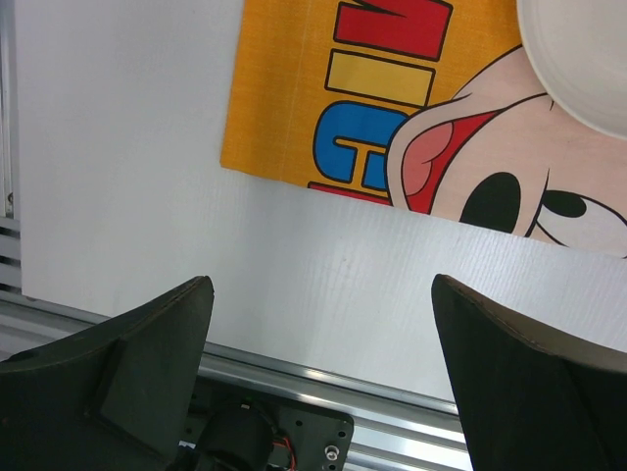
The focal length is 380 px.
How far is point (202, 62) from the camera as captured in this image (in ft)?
0.908

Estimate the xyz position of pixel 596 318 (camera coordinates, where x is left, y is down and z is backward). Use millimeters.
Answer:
(-220, 65, -300)

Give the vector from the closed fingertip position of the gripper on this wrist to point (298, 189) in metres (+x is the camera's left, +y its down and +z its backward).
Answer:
(0.017, -0.055, -0.147)

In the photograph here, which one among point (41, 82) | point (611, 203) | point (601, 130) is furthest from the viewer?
point (41, 82)

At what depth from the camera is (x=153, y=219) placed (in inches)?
12.45

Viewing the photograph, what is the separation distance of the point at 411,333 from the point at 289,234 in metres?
0.132

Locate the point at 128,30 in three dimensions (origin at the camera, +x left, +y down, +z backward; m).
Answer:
(0.139, -0.150, -0.276)

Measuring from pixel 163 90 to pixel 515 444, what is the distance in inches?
11.85

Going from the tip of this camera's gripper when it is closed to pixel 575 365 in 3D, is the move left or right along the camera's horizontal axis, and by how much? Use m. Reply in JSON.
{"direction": "right", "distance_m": 0.043}

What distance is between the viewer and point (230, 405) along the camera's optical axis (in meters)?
0.340

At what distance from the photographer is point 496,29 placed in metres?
0.251

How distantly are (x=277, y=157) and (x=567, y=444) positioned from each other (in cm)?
25.2

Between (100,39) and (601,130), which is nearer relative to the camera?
(601,130)

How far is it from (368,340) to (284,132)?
184 mm

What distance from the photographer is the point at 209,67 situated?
27.7 cm

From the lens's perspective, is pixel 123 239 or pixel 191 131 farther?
pixel 123 239

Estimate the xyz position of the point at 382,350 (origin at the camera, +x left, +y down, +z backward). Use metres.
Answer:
(-0.055, 0.098, -0.329)

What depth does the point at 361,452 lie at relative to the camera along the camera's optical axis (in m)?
0.361

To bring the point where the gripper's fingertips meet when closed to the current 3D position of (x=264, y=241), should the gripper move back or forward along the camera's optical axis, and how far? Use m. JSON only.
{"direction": "forward", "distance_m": 0.162}

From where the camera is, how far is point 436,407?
343 mm

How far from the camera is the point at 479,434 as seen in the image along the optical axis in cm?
10.5

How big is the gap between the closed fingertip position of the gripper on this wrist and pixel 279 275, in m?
0.173

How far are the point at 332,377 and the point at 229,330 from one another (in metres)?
0.101

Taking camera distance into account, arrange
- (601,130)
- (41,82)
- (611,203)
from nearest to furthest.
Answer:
1. (601,130)
2. (611,203)
3. (41,82)

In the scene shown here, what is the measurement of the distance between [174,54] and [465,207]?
0.243 m

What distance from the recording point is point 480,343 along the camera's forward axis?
10.4 centimetres
